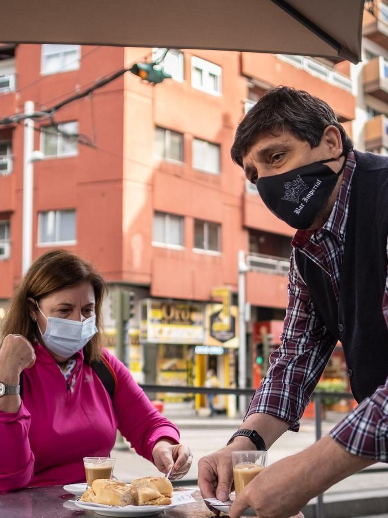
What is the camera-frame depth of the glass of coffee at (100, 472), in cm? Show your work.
Edges: (83, 464), (114, 464)
Physical span across the line of sight ≈ 9.3 cm
Span in the image = 114 - 83 = 31 px
Focal length ≈ 680 px
Depth = focal length × physical span / span in the image = 680 × 9.3 / 31 = 204.0 cm
